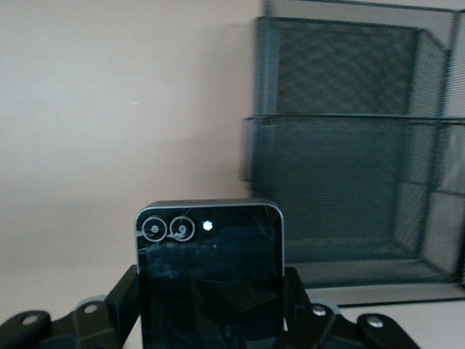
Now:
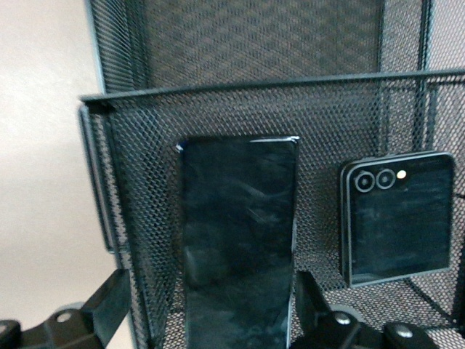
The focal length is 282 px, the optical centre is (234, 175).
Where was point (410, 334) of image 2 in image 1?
on the gripper
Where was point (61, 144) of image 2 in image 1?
[186, 138]
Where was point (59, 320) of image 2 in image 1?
on the gripper
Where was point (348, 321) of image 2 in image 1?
on the gripper
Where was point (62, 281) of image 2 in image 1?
hidden
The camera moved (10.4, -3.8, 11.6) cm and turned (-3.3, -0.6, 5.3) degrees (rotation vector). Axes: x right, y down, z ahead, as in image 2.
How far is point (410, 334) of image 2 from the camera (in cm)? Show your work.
In image 1: it moves with the camera, so can't triangulate
Estimated depth ≈ 9.4 cm
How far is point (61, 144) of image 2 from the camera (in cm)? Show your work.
In image 1: (186, 138)
Lens distortion: small
With the camera's turn undone = (186, 138) rotated by (3.3, 0.6, -5.3) degrees = (185, 126)
Disparity in x = 185 - 61 = 124 px
Pixels from centre = 185 - 234 = -49 px
Depth = (focal length * move right - pixels from centre * move ahead) / disparity = (282 * 10.4 - (-49) * 11.6) / 124 = (2932.8 - (-568.4)) / 124 = 3501.2 / 124 = 28.2 cm
